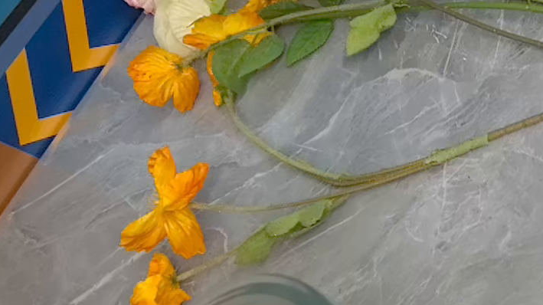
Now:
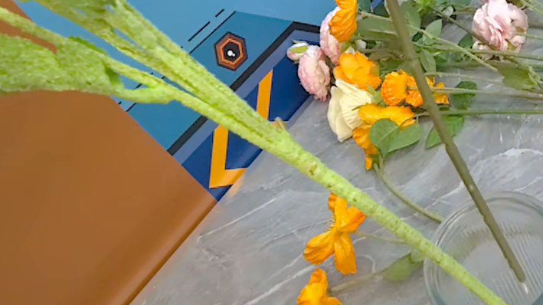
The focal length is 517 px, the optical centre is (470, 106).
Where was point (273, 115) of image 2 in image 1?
[97, 39]
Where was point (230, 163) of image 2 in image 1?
[45, 109]
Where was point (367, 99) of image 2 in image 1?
[205, 8]
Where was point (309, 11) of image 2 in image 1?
out of view
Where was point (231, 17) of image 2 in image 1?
out of view
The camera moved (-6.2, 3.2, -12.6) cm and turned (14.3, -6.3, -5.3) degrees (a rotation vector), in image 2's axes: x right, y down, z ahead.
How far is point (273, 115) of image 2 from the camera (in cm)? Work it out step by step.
Same point in image 1: (97, 39)
Lens distortion: small
Without the rotation = (97, 39) rotated by (-14.3, 6.3, 5.3) degrees = (181, 140)
Shift in x = 181 - 273 = -92 px
Pixels from centre = 181 - 470 = -289 px
Depth = (focal length · move right - pixels from centre · move ahead) / shift = (517 · (-6.2) - (-289) · (-12.6)) / (-92) = (-3205.4 - 3641.4) / (-92) = -6846.8 / (-92) = 74.4 cm
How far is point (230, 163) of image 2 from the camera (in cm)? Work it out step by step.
Same point in image 1: (45, 109)
Lens distortion: small
Without the rotation = (45, 109) rotated by (-14.3, 6.3, 5.3) degrees = (120, 200)
Shift in x = 120 - 230 = -110 px
Pixels from centre = 120 - 470 = -350 px
Depth = (focal length · move right - pixels from centre · move ahead) / shift = (517 · (-6.2) - (-350) · (-12.6)) / (-110) = (-3205.4 - 4410) / (-110) = -7615.4 / (-110) = 69.2 cm
